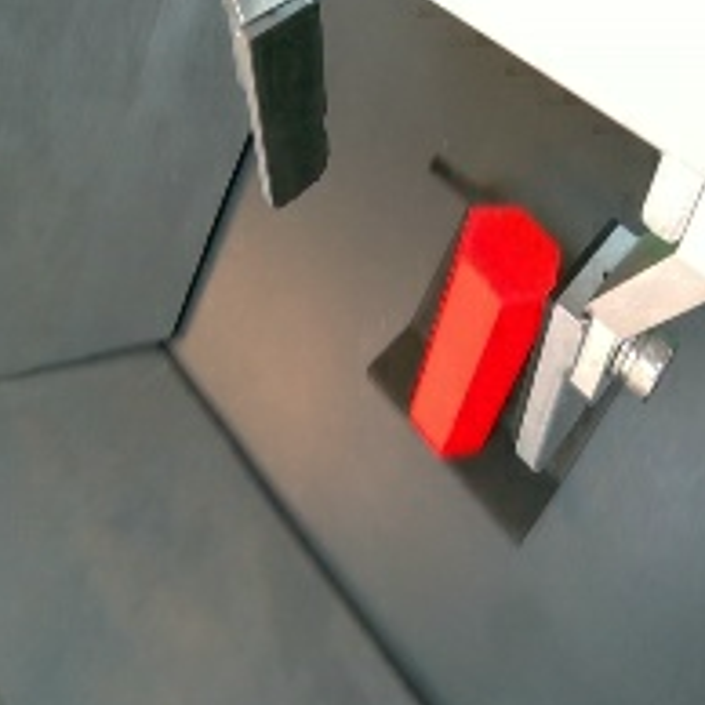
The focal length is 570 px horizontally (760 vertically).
### Range to pixel <114, 634>?
Estimated at 38.6 cm.

### What is the distance between the camera and pixel <539, 172>?
33.2 cm, roughly.

### In terms of distance to the camera, which is greater: pixel <241, 263> or pixel <670, 256>?
Pixel <241, 263>, I'd say.

### I'd like the distance from the camera to pixel <699, 230>.
That's 9.1 cm.

### distance pixel <70, 241> and pixel <9, 350>
Roughly 9.2 cm in a straight line.

